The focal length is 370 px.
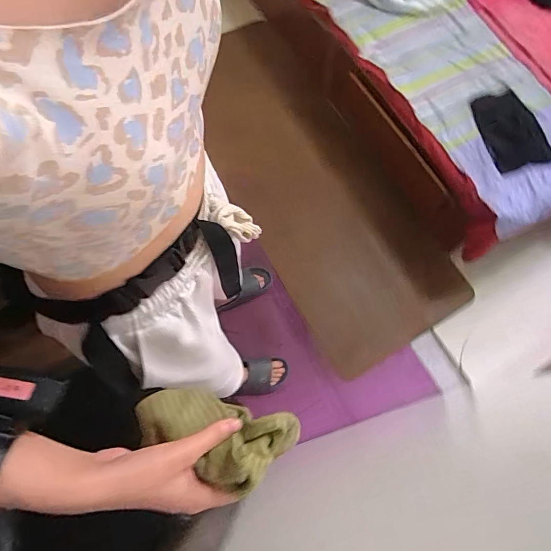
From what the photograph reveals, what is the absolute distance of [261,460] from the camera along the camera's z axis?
33.6 cm

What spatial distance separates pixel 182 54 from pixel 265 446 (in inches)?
12.69

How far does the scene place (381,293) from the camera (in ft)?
5.178

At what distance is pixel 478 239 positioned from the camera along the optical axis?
117.3 cm

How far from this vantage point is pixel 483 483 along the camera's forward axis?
1.127 m

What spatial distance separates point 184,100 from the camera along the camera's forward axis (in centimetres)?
25.8

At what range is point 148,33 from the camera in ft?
0.702

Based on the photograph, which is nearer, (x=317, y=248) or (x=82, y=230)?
(x=82, y=230)

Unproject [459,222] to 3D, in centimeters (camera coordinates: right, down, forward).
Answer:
(64.6, -18.5, 125.4)

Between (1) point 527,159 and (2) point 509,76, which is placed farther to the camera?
(2) point 509,76

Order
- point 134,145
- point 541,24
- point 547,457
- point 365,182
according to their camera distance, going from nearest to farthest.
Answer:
point 134,145 → point 547,457 → point 541,24 → point 365,182

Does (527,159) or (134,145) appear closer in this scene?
(134,145)

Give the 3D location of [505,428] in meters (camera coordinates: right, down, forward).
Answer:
(0.765, 0.508, 1.184)

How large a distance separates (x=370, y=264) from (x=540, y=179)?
0.710 metres

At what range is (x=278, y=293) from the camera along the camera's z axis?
4.745ft

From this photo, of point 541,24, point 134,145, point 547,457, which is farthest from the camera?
point 541,24

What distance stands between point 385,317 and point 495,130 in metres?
0.794

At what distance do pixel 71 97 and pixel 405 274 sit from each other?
1.559m

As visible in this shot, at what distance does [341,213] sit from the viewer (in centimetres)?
167.6

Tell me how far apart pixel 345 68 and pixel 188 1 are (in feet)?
5.082

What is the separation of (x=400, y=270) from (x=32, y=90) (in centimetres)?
157.4

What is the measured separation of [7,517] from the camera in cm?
83.3

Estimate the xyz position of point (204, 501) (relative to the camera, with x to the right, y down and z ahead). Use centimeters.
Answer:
(-5.9, 19.2, 32.5)
